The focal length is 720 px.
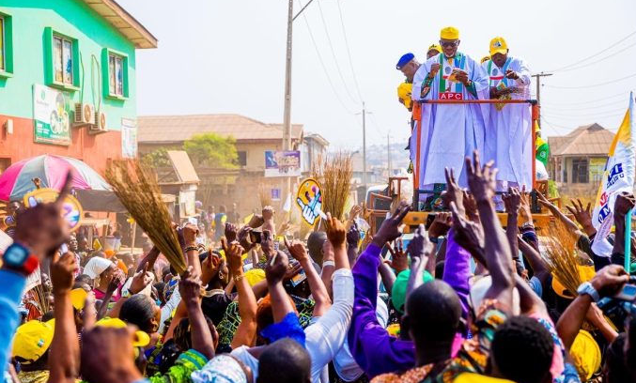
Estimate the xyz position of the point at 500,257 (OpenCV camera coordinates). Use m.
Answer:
(0.74, 0.27, 2.93)

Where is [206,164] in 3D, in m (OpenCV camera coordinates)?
(-6.91, -1.65, 44.25)

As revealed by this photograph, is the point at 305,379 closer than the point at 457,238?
Yes

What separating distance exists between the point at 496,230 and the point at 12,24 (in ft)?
56.9

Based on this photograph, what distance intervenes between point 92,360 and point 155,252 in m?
4.03

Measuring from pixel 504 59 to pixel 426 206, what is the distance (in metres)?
2.24

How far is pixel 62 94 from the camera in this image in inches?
784

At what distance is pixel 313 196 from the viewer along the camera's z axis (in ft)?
29.8

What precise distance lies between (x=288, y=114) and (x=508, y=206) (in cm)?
2002

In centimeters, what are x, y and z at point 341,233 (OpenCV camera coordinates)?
(13, 23, 402)

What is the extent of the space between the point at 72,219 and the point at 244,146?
43438 mm

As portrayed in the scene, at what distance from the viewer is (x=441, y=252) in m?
5.89

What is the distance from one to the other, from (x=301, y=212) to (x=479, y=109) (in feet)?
9.09

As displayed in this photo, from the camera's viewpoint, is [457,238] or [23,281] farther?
[457,238]

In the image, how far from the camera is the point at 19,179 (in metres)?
14.9

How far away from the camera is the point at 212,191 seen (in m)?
40.8

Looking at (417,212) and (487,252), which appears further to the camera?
(417,212)

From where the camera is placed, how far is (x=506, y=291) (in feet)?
9.37

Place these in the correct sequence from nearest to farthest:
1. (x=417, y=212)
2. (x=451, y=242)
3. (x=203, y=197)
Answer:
(x=451, y=242), (x=417, y=212), (x=203, y=197)

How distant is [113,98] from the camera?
22954 millimetres

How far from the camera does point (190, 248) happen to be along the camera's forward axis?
16.3 ft

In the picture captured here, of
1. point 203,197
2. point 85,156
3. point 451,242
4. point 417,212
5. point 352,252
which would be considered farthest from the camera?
point 203,197

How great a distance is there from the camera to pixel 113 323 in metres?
3.60
